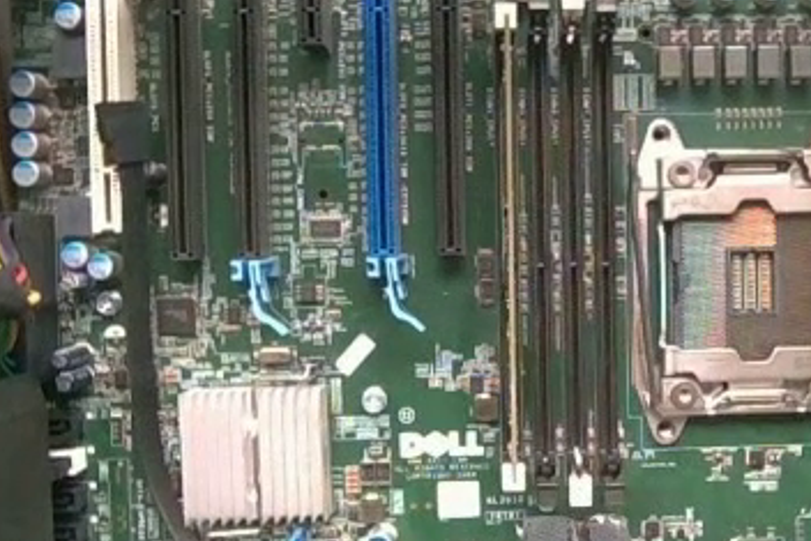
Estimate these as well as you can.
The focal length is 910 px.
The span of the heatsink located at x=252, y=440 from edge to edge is 45 mm.
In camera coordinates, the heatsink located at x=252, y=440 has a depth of 279 mm.
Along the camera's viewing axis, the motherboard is 285 mm out.
